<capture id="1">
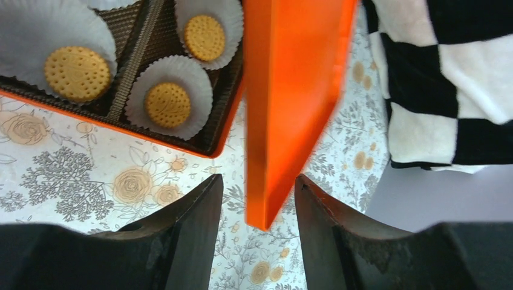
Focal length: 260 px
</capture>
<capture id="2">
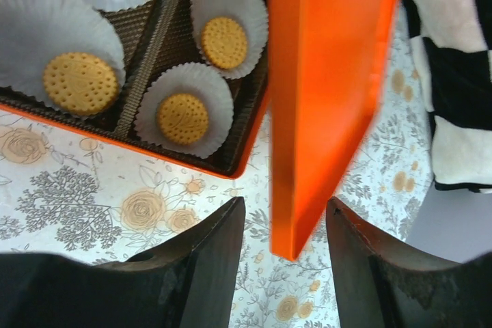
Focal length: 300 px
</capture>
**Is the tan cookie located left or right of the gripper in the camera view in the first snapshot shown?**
left

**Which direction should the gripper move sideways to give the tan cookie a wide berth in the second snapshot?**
right

